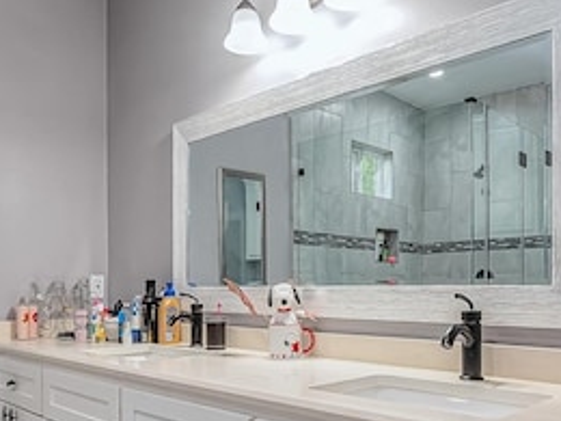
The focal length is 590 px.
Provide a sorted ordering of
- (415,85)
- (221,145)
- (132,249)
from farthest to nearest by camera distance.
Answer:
(132,249) → (221,145) → (415,85)

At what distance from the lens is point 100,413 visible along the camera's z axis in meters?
1.73

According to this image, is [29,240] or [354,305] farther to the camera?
[29,240]

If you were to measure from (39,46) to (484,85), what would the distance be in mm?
2115

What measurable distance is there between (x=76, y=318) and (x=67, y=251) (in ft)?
1.33

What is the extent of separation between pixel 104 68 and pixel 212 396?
85.0 inches

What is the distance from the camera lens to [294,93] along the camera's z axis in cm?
206

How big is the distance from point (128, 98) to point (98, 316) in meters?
1.05

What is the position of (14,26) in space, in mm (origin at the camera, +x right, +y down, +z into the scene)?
(-1191, -811, 2738)

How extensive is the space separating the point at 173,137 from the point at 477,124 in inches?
55.1

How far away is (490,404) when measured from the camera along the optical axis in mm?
1304

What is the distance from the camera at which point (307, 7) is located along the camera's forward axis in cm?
195

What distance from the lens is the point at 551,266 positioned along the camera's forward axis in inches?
54.5

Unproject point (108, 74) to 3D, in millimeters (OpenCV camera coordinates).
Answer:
(-855, -669, 3031)

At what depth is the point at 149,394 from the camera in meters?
1.55

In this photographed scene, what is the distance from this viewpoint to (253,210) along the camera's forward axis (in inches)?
87.4

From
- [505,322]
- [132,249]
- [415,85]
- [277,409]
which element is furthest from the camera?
[132,249]

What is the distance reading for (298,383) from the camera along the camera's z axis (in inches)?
53.6

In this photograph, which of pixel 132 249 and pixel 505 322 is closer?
pixel 505 322

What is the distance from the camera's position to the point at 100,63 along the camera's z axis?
3.03m

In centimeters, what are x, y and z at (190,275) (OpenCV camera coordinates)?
(-37, 27, 244)

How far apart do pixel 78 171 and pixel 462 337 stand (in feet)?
6.93
